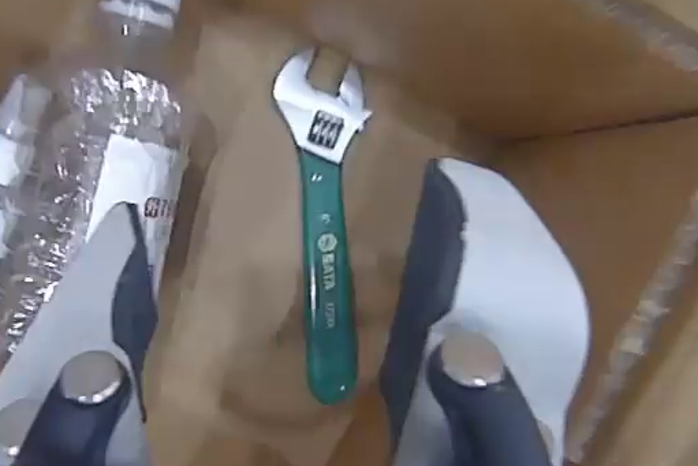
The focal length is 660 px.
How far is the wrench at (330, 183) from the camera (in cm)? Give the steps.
Actual span ≈ 15.0 cm
Endpoints: (314, 48), (355, 390)
Span in the image = sqrt((355 - 314)^2 + (390 - 48)^2) = 344 px
Depth = focal length * actual span / span in the image = 660 * 15.0 / 344 = 28.8 cm
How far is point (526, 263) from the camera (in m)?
0.097
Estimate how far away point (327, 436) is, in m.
0.296
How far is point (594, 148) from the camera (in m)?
0.205
